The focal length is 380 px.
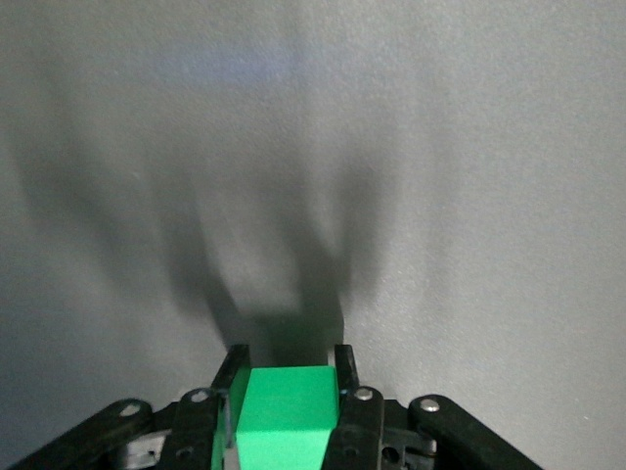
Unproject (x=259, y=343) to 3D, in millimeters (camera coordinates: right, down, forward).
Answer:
(-24, 45, 164)

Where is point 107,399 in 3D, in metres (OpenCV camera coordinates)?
(-0.096, 0.073, 0.173)

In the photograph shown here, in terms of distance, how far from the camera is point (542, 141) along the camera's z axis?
134 mm

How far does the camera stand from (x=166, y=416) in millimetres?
115

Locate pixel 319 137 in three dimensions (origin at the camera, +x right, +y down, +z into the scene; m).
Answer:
(0.001, -0.036, 0.134)

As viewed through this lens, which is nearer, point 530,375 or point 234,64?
point 234,64

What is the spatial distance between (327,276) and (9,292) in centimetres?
13.0

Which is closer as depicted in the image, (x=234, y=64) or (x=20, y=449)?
(x=234, y=64)

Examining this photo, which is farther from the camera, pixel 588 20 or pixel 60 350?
pixel 60 350

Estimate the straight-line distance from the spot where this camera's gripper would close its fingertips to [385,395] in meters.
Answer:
0.045

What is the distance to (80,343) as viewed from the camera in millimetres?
162

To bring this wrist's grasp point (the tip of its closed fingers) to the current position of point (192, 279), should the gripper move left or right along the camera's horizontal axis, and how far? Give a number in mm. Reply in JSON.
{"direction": "left", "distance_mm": 40}

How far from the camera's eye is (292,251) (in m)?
0.149

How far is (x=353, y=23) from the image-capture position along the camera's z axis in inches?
4.78

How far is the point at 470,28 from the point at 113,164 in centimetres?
13.1

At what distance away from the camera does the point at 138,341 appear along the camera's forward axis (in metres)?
0.162

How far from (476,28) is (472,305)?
0.337 feet

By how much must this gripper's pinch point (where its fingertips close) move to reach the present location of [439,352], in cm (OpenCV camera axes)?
(6.5, -1.2, 0.1)

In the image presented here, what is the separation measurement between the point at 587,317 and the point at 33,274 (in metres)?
0.230

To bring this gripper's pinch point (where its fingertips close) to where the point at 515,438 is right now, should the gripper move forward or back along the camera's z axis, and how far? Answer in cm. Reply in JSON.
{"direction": "forward", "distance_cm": 2.0}

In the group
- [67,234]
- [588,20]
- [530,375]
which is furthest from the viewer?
[530,375]

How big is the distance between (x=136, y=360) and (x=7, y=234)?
0.234 ft

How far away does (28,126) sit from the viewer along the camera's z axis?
0.432 ft

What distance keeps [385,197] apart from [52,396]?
17.4 cm

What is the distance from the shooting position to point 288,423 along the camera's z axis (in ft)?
0.410

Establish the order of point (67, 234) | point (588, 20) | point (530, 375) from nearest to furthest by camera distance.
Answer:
point (588, 20) → point (67, 234) → point (530, 375)

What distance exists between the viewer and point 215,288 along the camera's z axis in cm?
15.4
